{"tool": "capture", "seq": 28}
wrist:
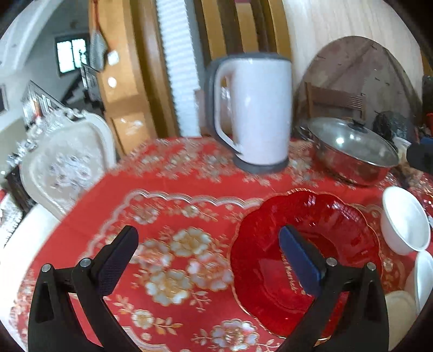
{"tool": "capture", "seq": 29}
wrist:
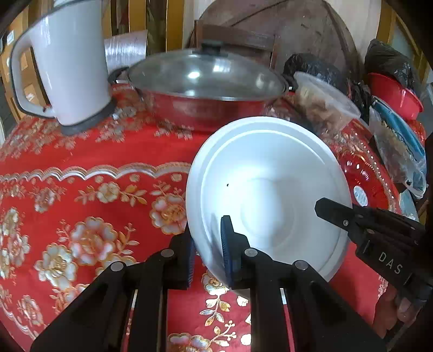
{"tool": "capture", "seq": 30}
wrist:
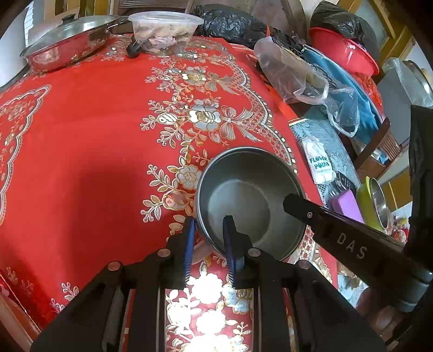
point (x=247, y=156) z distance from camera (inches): 6.3
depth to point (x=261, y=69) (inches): 13.0
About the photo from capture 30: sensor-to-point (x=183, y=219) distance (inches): 6.1
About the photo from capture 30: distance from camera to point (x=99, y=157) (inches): 6.1
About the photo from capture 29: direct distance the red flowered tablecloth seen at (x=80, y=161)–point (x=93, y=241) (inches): 5.0
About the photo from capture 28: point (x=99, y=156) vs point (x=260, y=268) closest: point (x=260, y=268)
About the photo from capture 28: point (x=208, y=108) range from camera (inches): 11.0
